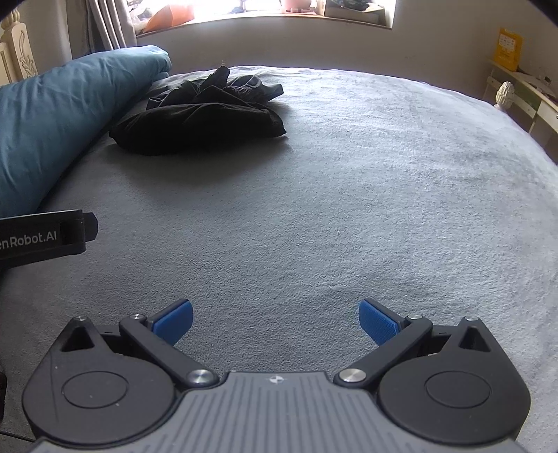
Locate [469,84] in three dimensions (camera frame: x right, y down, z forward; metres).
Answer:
(1.196, -0.967, 1.065)

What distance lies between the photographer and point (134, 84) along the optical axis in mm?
450

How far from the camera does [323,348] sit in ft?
0.649

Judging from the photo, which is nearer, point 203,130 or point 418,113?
point 203,130

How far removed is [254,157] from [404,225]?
221 millimetres

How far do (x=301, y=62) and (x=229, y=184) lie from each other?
1.196m

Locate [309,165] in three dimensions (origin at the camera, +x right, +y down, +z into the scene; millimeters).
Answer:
(43, -100, 343)

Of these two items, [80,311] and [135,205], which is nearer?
[80,311]

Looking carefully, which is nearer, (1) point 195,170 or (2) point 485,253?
(2) point 485,253

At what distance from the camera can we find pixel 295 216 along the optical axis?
0.285 m

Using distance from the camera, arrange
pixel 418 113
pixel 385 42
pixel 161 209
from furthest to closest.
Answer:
pixel 385 42 → pixel 418 113 → pixel 161 209

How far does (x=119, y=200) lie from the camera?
12.30 inches

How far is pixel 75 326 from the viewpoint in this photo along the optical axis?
66 mm

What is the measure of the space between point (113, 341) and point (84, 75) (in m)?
0.569

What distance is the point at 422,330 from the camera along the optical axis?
74 mm

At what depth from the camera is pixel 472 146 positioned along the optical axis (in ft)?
1.347

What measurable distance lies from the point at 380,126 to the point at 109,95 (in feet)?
1.782

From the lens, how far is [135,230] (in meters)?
0.279

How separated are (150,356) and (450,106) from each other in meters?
0.822

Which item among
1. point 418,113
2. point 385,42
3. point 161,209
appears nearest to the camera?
point 161,209

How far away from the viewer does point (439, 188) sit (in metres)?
0.320

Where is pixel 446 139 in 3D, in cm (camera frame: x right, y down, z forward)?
(34.2, -20.1, 41.7)
